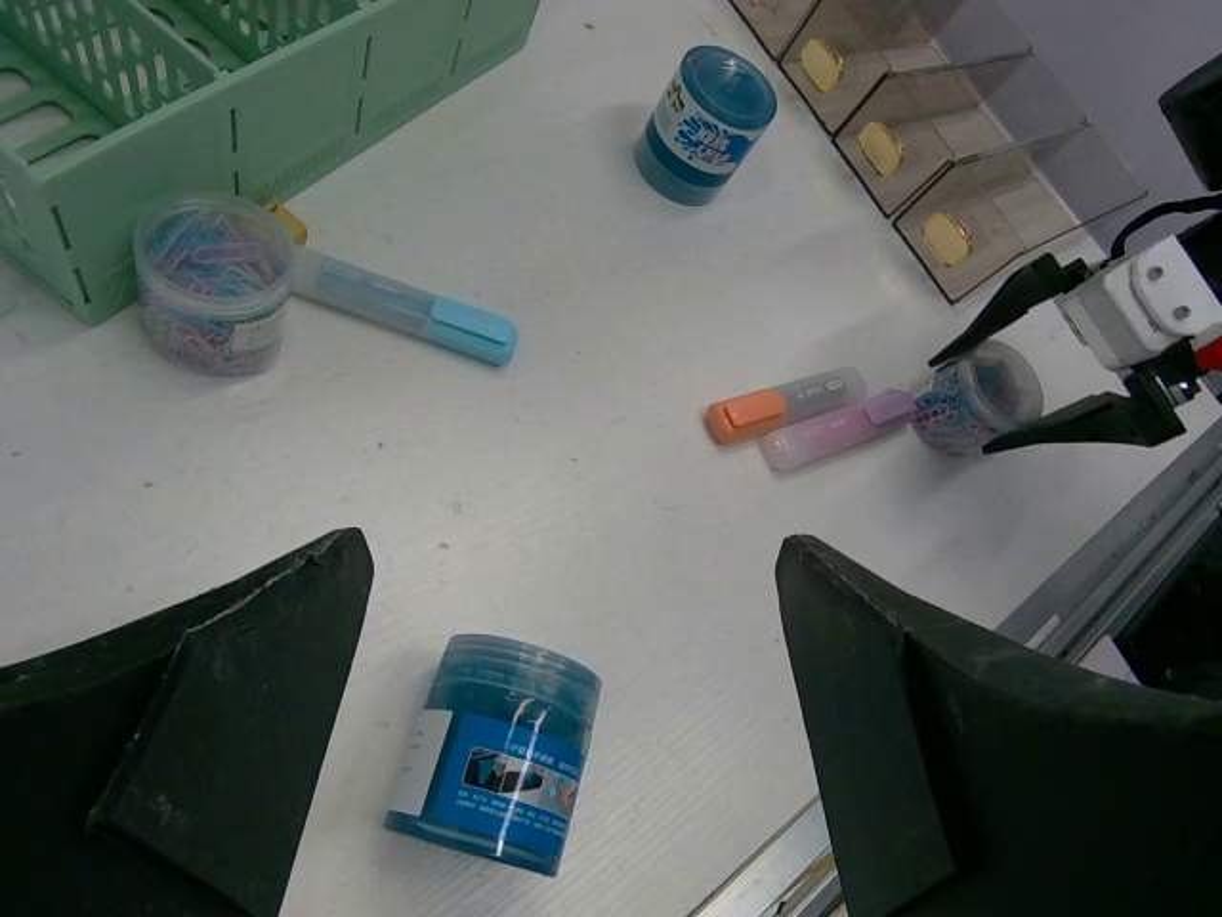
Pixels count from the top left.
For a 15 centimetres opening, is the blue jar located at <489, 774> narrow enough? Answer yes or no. yes
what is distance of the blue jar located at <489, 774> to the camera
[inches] 9.8 inches
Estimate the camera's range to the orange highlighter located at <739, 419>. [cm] 41.1 centimetres
